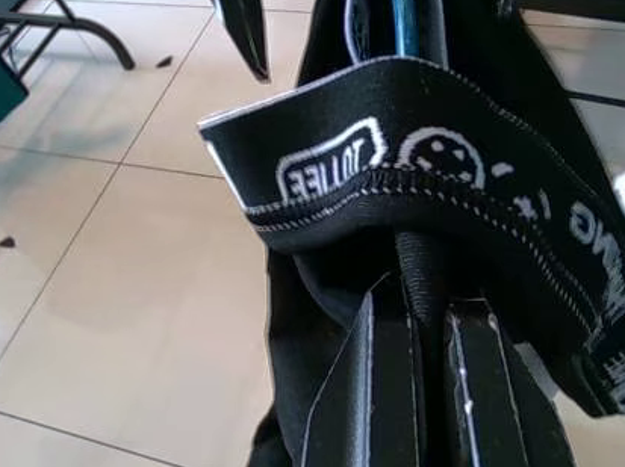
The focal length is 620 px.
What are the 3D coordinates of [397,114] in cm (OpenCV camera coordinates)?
(1.4, -2.0, 9.9)

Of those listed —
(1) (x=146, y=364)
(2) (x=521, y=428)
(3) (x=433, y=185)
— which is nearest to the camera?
(2) (x=521, y=428)

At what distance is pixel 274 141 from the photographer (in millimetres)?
115

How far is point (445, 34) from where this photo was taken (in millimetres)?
126

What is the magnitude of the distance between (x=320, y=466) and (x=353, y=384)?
0.01m

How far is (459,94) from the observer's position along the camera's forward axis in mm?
100

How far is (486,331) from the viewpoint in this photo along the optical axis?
0.262 feet

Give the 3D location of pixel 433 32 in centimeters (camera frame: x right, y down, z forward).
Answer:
(2.5, -4.1, 12.1)

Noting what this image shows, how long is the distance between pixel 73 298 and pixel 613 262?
115.9cm

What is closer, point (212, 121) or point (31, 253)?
point (212, 121)

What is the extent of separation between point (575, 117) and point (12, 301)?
47.74 inches

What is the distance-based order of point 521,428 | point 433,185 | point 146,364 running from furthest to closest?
point 146,364
point 433,185
point 521,428

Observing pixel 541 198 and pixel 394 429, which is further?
pixel 541 198

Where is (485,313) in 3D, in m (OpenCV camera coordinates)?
(0.024, 0.011, 0.083)

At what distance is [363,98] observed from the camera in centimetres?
10.2

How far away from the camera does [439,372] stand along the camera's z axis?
8.0 cm

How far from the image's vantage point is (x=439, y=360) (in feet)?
0.27

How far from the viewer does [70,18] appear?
4.782 ft

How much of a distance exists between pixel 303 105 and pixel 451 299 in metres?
0.04

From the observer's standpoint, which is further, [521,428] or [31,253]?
[31,253]

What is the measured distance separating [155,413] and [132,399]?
4.9cm

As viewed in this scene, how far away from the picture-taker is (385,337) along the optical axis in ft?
0.27

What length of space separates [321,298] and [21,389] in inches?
43.57
